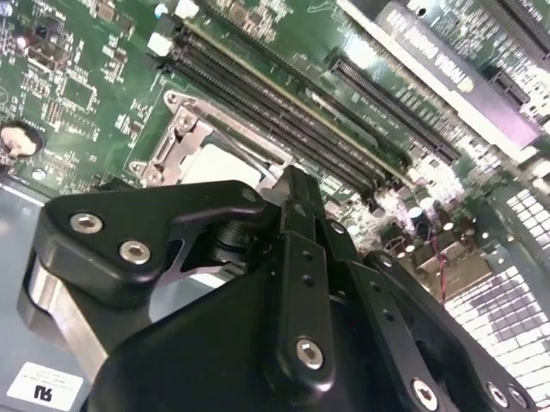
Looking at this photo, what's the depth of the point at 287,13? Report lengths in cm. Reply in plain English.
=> It's 16.1cm away.
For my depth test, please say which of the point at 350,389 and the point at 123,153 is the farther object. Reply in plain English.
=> The point at 123,153, by depth.
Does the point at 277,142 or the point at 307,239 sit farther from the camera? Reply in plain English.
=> The point at 277,142.
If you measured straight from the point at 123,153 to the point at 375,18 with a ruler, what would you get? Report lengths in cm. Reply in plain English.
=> About 17.3cm, straight-line.
